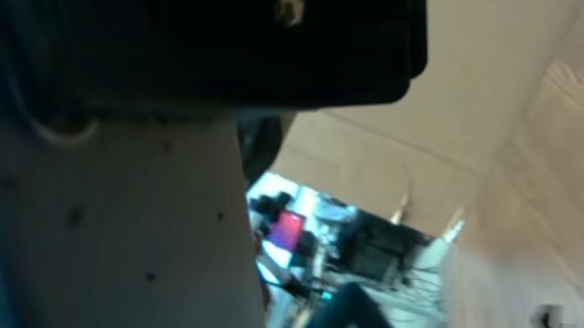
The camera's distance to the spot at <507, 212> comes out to 0.684 metres.
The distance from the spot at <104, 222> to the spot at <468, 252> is 0.757 metres.
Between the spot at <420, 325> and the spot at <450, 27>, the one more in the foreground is the spot at <450, 27>.
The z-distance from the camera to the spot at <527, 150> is 0.694 metres.
